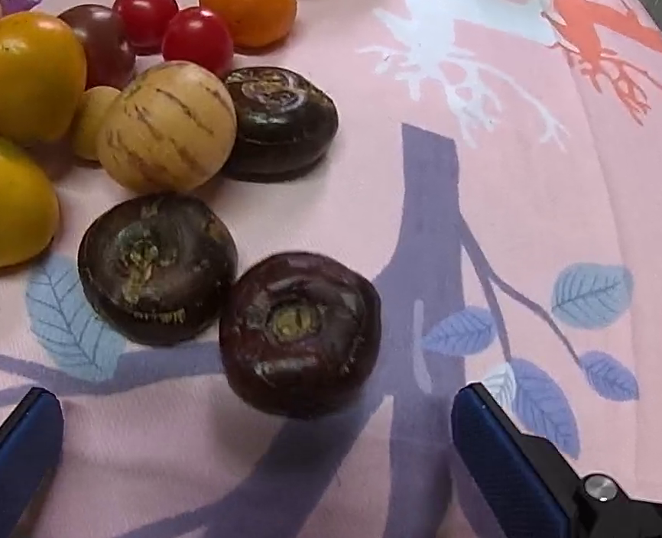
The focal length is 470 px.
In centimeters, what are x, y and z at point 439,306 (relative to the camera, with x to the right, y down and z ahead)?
(3.4, 1.2, 14.4)

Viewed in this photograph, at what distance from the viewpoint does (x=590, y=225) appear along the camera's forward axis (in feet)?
0.572

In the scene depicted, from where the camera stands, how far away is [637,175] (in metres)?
0.197

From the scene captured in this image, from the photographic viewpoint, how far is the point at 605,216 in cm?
17.8

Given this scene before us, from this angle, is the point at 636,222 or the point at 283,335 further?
the point at 636,222

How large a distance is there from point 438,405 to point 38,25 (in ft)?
0.518

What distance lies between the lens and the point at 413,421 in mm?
124

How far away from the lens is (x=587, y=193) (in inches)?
7.21

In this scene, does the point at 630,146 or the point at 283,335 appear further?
the point at 630,146

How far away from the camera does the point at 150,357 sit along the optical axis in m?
0.118

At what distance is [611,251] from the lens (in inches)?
6.67

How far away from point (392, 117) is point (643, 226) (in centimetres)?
12.6

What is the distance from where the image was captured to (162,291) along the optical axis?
0.358 ft

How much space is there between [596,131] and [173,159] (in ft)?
0.677

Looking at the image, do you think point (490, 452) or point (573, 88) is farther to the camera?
point (573, 88)

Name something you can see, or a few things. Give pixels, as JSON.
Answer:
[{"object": "dark purple flattened water chestnut", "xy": [300, 332]}]

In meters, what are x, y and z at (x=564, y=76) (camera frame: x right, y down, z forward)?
(0.137, -0.106, 0.228)

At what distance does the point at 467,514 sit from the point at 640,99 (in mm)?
260
